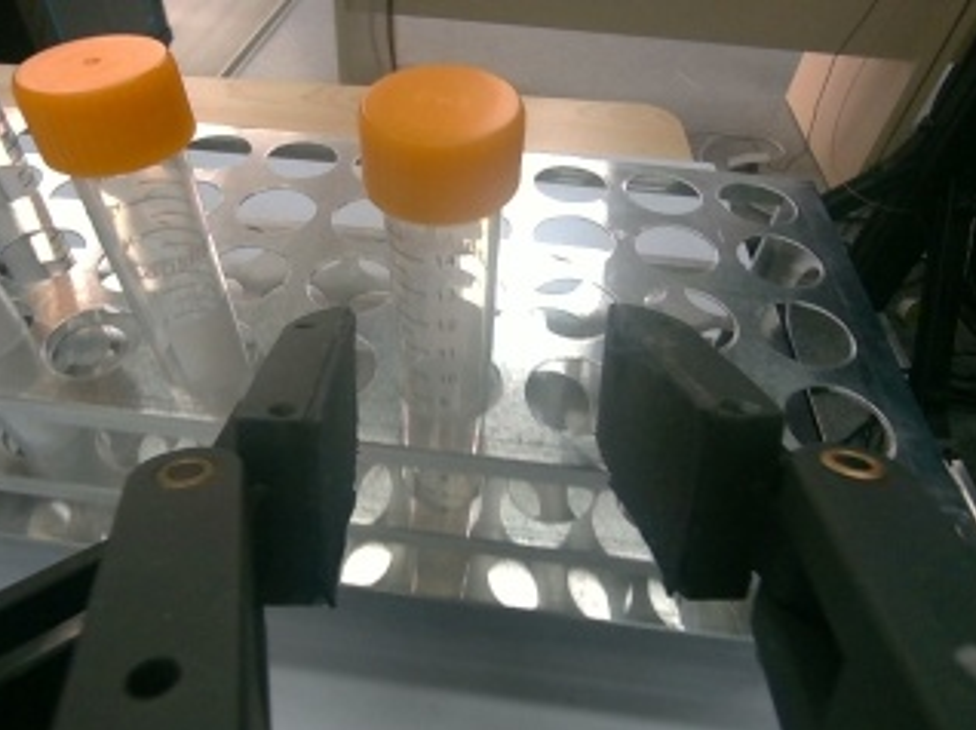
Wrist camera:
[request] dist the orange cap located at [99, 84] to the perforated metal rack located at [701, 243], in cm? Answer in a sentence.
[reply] The straight-line distance between the orange cap located at [99, 84] and the perforated metal rack located at [701, 243] is 12.9 centimetres.
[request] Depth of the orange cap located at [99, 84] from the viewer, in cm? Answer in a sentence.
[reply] The orange cap located at [99, 84] appears at a camera distance of 8.4 centimetres.
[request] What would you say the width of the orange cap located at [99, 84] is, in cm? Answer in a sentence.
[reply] In reality, the orange cap located at [99, 84] is 2.0 centimetres wide.
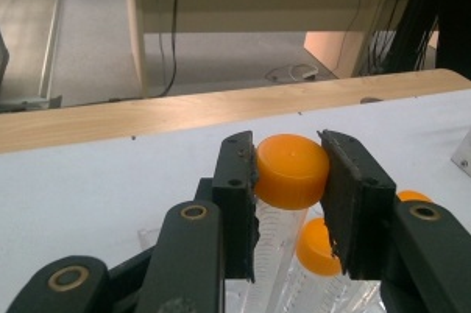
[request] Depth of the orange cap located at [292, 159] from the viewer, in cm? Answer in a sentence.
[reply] The orange cap located at [292, 159] appears at a camera distance of 10.4 centimetres.
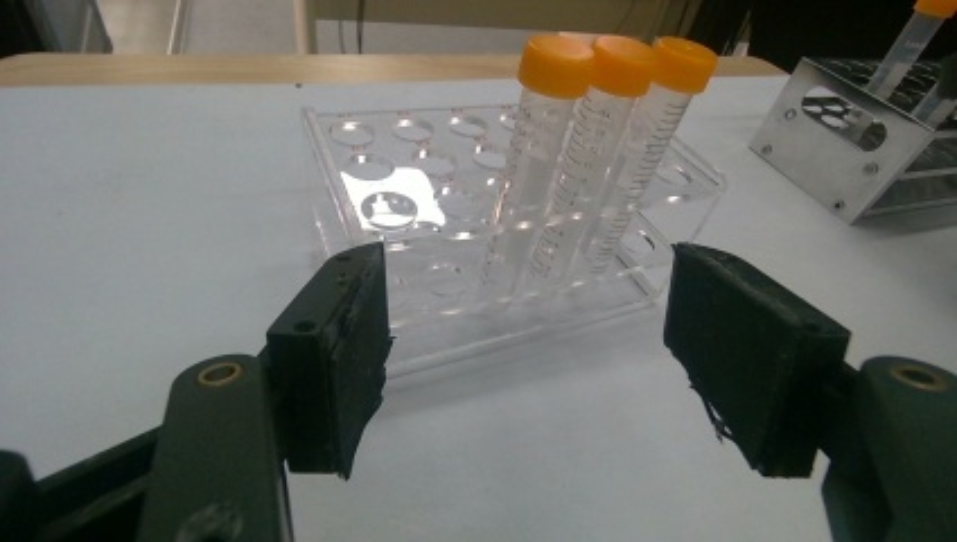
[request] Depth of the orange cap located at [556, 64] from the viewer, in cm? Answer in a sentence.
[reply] The orange cap located at [556, 64] appears at a camera distance of 13.3 centimetres.
